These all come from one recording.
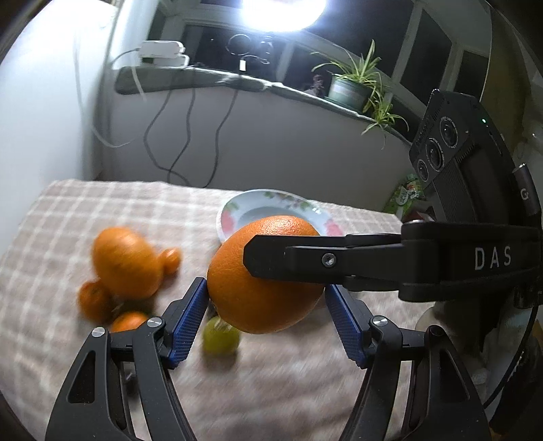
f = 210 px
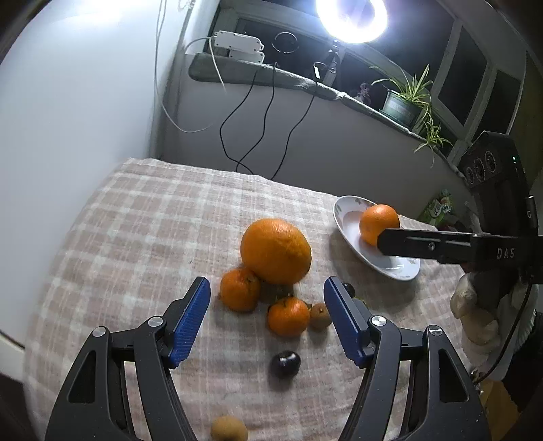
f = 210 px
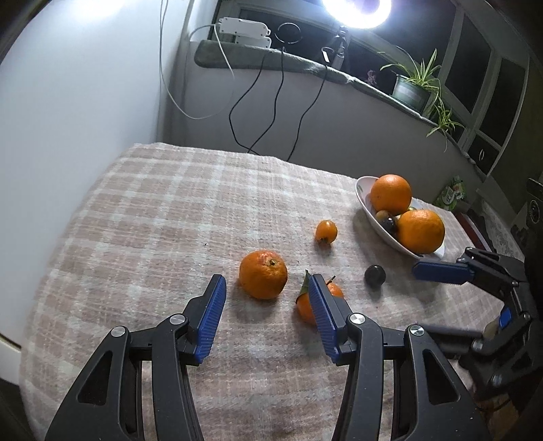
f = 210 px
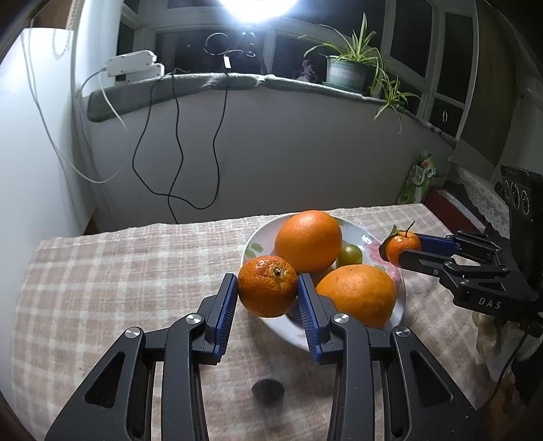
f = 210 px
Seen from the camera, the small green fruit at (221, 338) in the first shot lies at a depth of 14.5cm.
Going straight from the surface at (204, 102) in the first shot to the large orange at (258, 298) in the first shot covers 53.2cm.
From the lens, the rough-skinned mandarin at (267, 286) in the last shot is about 11.1cm away.
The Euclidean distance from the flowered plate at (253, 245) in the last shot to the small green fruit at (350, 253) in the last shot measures 10.6cm.
